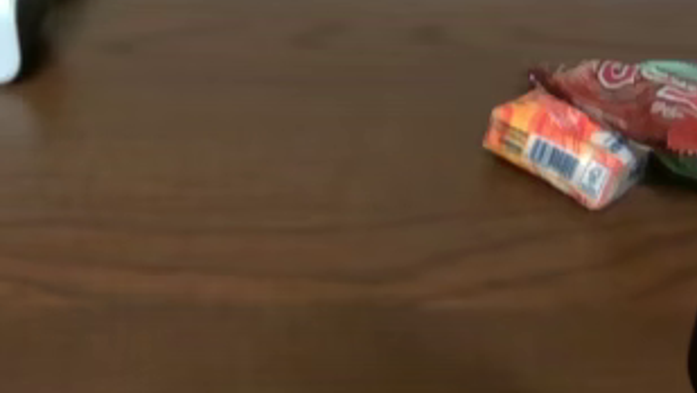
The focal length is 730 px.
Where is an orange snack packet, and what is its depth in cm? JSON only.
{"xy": [544, 136], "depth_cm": 38.7}
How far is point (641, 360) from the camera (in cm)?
29.9
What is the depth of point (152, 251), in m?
0.352
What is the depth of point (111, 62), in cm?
51.4
